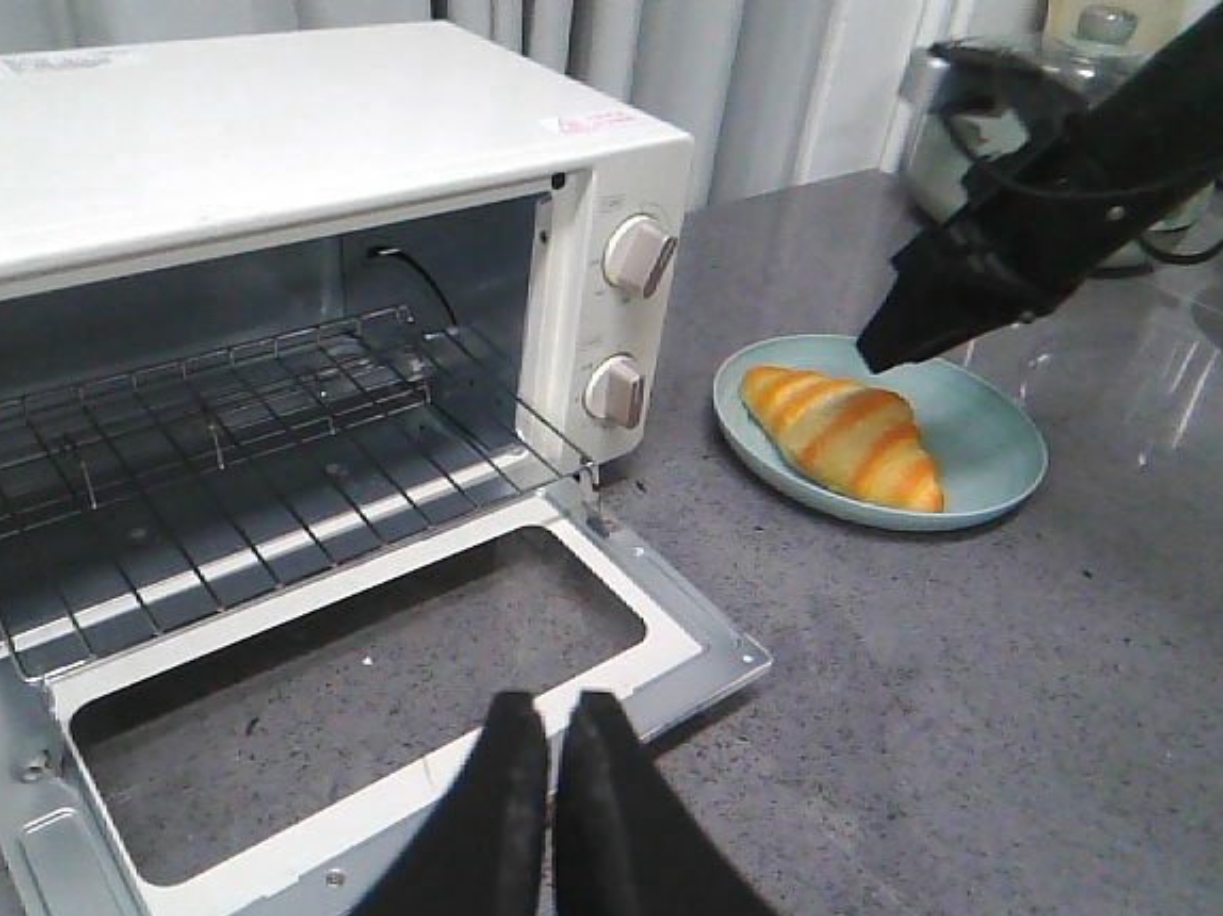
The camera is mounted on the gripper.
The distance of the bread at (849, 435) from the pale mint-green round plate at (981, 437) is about 4.9 in.
